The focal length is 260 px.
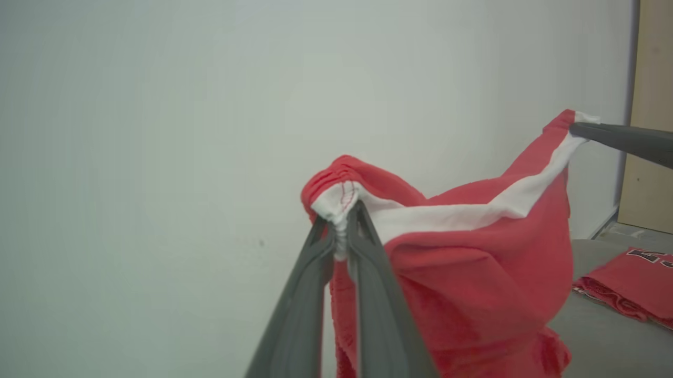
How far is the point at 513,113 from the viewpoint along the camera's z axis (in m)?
0.58

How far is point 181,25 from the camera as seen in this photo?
277 mm

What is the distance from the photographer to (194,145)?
0.30 m

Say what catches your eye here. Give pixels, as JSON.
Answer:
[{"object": "garment", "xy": [473, 272]}]

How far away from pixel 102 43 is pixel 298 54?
0.706 feet

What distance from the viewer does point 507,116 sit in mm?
572

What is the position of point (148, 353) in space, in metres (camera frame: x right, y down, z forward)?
(-0.233, 0.192, 0.300)

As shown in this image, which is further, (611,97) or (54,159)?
(611,97)

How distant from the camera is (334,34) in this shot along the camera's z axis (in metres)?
0.36

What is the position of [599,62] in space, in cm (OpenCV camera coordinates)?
(81.9, -42.6, 74.4)

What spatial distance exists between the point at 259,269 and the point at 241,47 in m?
0.29

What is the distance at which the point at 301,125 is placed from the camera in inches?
14.06

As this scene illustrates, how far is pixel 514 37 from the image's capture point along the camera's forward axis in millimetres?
538

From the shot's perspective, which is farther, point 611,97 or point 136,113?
point 611,97

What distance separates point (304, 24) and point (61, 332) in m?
0.47

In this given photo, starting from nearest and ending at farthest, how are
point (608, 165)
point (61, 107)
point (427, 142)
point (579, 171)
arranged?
point (61, 107) < point (427, 142) < point (579, 171) < point (608, 165)

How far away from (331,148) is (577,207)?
0.94 m

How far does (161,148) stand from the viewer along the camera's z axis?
0.930ft
